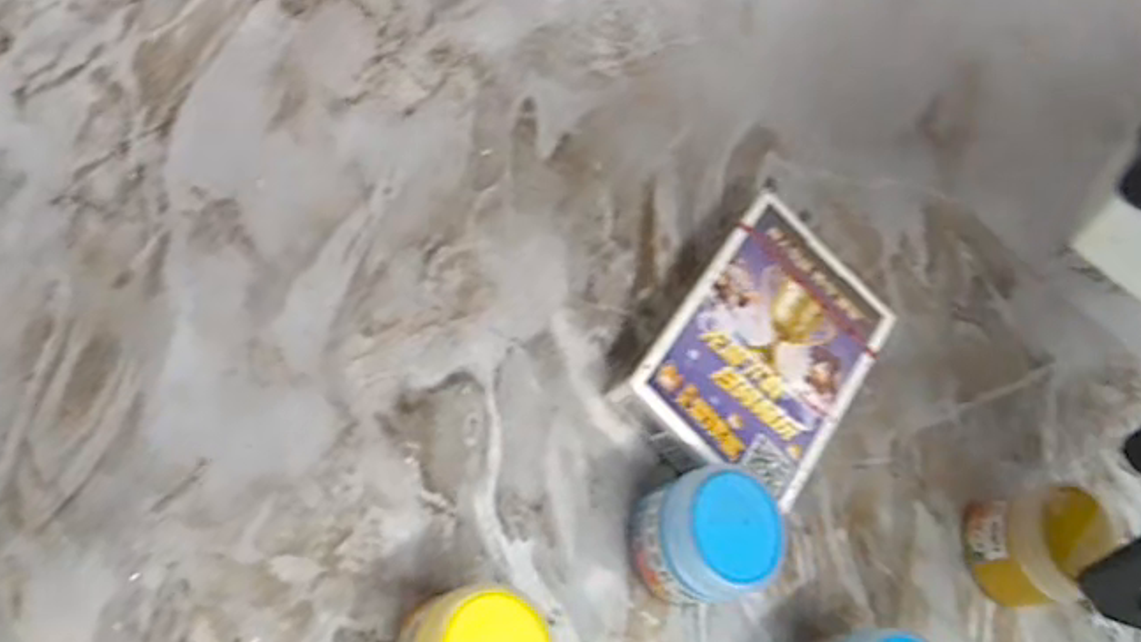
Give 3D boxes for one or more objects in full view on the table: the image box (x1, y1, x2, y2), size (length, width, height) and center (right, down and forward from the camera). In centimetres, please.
- blue-lidded jar: [630, 466, 785, 601], [3.4, 3.0, 3.2], [3.6, 5.6, 35.4] cm

